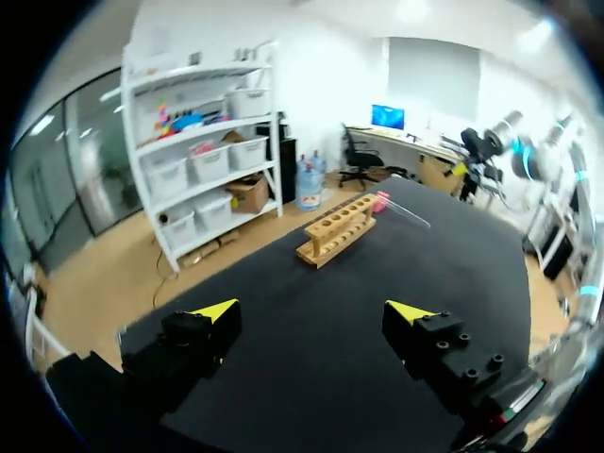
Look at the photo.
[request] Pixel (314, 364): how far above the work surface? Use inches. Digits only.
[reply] 0.0
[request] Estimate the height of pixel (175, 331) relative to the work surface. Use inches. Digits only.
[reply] 9.2
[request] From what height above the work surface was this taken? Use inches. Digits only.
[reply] 12.0
